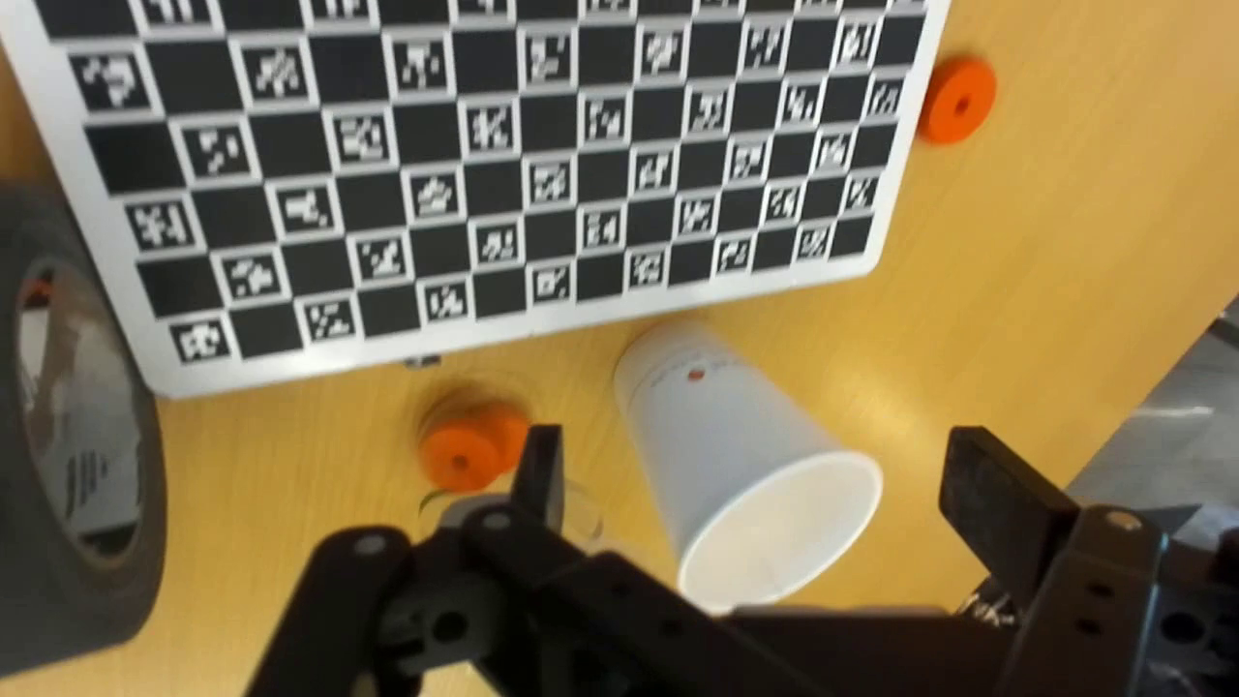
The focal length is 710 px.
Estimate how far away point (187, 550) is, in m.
0.30
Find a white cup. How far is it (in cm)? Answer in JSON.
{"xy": [715, 427], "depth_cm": 27.0}
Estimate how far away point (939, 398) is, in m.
0.47
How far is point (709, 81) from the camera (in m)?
0.25
